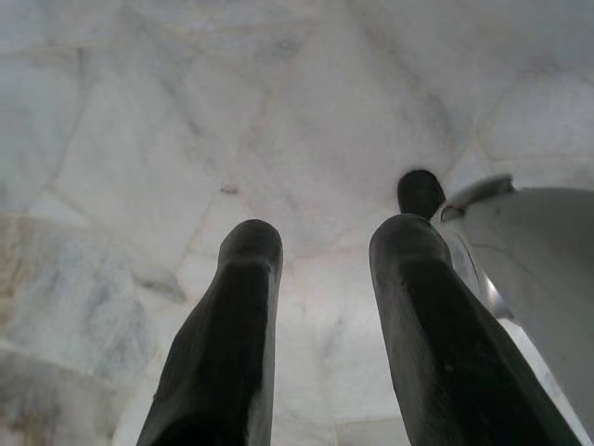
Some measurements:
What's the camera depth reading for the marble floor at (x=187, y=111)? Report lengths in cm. 63.6 cm
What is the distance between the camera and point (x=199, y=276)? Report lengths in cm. 67.6 cm
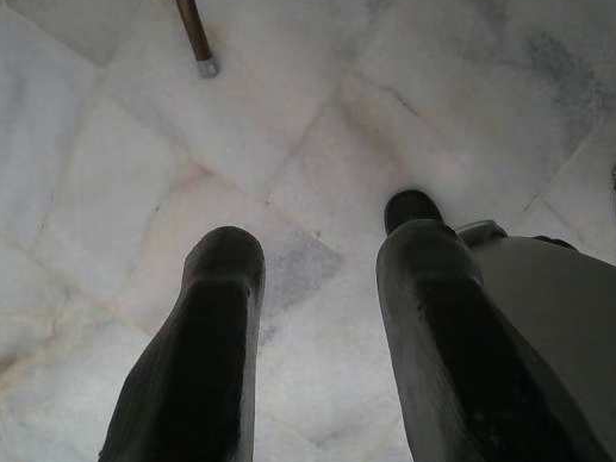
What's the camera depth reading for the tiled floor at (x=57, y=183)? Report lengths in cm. 62.4 cm
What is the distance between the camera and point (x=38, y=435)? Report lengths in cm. 67.7 cm
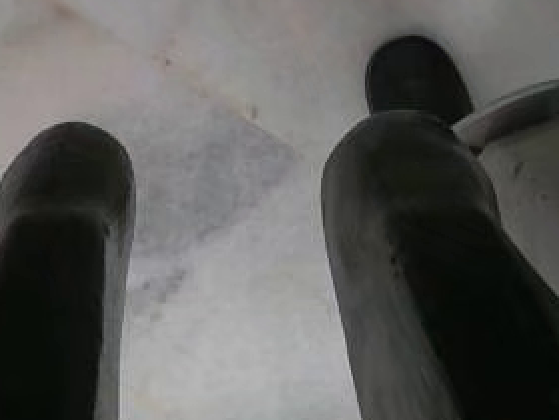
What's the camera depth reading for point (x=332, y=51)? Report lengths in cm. 58.2 cm
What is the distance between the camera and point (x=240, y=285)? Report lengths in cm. 62.7 cm
